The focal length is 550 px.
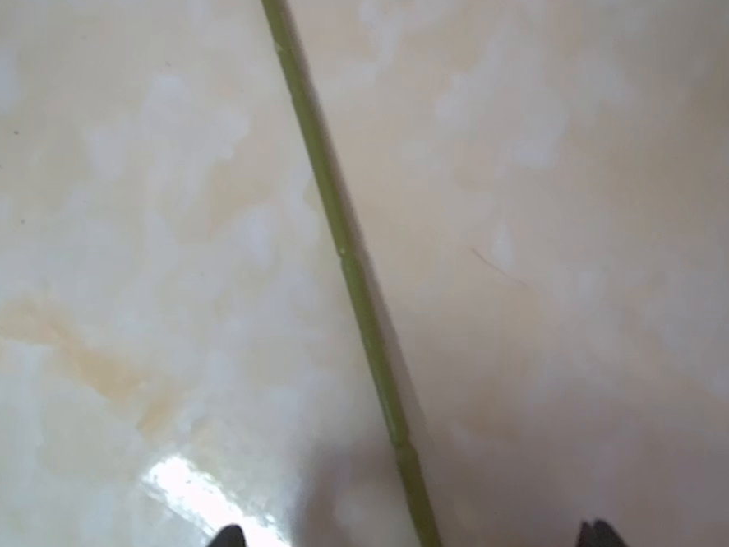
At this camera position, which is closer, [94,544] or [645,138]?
[645,138]

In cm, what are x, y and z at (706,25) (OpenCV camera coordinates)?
(6.8, -4.6, 10.2)

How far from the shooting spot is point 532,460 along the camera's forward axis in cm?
10.4

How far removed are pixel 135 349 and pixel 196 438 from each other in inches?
0.90

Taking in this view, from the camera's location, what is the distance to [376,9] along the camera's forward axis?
0.387 feet

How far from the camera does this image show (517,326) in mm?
107

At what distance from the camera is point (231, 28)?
126 mm

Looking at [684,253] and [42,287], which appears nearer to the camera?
[684,253]

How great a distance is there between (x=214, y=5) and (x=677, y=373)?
0.122 m

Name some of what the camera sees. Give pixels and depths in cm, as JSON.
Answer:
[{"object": "stem", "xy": [321, 173], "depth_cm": 11.8}]

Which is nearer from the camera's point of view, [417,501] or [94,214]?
[417,501]

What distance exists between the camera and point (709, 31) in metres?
0.101

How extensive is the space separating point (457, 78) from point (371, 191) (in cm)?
2.8

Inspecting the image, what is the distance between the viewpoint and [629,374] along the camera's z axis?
0.101m

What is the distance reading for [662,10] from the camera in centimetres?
10.4

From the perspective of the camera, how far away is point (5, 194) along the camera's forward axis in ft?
0.446

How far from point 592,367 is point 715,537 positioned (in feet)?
0.112

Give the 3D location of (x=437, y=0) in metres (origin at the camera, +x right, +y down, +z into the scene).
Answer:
(0.016, -0.055, 0.115)
